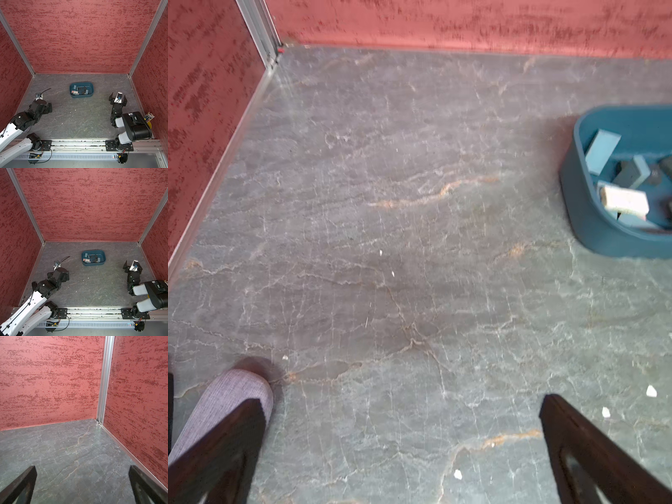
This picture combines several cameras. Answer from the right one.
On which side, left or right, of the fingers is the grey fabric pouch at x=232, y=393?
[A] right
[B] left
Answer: [B] left
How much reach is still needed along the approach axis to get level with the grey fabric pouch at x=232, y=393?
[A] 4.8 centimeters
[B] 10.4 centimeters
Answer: [B] 10.4 centimeters
